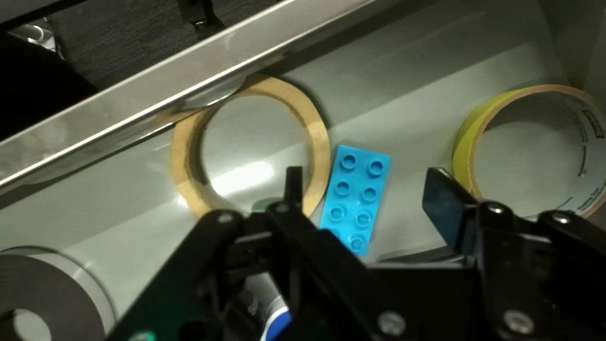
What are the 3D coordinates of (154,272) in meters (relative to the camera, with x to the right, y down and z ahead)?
(-0.119, 0.079, 0.274)

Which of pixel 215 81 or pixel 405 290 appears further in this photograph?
pixel 215 81

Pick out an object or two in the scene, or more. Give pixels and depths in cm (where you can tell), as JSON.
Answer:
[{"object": "yellow roll", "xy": [464, 137], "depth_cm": 24.3}, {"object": "brick", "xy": [356, 193], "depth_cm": 25.4}, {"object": "beige ring", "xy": [320, 147]}]

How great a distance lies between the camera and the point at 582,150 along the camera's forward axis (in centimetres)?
25.4

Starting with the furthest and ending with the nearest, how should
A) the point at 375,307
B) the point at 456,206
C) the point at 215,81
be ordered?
the point at 215,81 → the point at 456,206 → the point at 375,307

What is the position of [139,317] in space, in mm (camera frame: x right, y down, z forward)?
(-36, 31, 75)

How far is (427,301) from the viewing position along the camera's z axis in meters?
0.083

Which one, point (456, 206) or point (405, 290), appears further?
point (456, 206)

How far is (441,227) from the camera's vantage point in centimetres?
14.9

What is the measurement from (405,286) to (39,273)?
0.295 meters

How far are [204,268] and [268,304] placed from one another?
0.188m

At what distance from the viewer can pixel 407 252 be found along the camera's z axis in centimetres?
26.8

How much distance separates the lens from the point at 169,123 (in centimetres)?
25.2

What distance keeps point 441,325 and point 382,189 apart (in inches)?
7.04

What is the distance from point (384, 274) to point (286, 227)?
1.34 inches

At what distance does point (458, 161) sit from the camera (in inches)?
9.69

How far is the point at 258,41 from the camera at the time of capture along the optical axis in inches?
7.42

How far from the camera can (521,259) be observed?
0.090 metres
